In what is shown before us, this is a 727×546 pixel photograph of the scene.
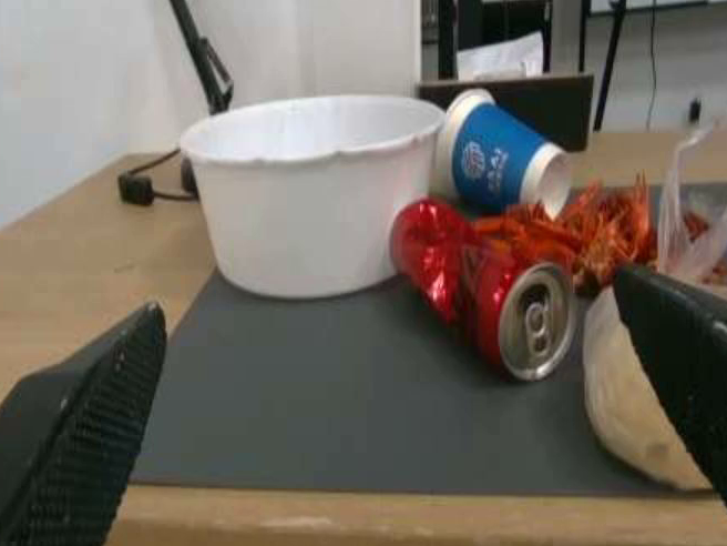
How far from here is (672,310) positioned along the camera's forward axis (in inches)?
3.96

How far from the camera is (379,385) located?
0.322m

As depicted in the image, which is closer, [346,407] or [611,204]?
[346,407]

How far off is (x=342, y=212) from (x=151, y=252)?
245mm

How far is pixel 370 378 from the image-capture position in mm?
327

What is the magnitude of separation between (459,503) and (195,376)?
181 mm

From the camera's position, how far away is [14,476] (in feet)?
0.229

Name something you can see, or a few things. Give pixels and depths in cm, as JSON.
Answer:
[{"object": "white bowl", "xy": [313, 183], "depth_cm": 37.3}]

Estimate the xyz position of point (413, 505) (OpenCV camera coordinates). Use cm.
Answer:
(2.2, 7.8, 24.5)

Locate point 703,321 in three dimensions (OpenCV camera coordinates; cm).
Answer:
(5.7, 0.6, 9.2)

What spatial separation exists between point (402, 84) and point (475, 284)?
511 millimetres

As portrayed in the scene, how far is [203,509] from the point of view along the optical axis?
0.249 meters

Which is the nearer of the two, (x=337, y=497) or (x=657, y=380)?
(x=657, y=380)

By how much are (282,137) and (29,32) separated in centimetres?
57.7

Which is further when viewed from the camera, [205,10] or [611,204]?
[205,10]

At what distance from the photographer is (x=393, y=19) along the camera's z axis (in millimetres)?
757

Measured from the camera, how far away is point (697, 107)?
2713mm

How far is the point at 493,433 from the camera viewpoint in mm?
282
